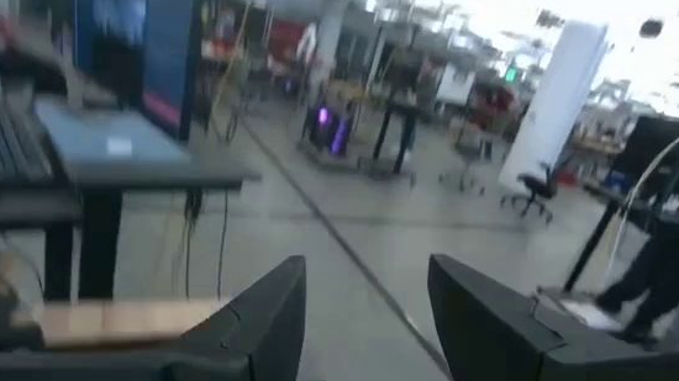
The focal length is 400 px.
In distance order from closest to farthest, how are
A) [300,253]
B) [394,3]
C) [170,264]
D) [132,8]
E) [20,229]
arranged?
[20,229] → [132,8] → [170,264] → [300,253] → [394,3]

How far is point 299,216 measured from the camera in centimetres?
337.1

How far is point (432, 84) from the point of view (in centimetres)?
496.2

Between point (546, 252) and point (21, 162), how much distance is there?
4353 mm

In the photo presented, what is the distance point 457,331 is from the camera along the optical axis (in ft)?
0.29

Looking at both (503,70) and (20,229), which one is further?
(503,70)

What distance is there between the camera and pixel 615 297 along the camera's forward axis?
2.84 m

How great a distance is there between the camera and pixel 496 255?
367.9cm

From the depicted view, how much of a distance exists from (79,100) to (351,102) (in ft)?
13.69

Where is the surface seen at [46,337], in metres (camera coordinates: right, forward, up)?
(-0.435, 0.572, -0.217)

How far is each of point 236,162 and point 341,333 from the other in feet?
4.46

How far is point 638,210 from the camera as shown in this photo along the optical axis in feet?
8.15

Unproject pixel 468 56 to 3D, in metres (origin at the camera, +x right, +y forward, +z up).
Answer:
(1.608, 5.085, 1.681)

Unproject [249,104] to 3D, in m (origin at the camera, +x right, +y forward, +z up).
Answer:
(-1.162, 5.189, 1.117)

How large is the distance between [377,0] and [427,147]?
212.3 centimetres

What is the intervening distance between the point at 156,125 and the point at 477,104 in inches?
199.76

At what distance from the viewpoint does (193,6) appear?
2.280ft

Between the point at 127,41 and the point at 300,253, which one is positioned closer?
the point at 127,41

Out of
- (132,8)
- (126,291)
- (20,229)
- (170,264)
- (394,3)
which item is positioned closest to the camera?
(20,229)

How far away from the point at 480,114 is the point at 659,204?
122.73 inches

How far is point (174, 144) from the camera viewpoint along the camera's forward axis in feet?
3.57

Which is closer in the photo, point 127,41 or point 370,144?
point 127,41

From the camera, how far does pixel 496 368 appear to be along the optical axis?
72 mm
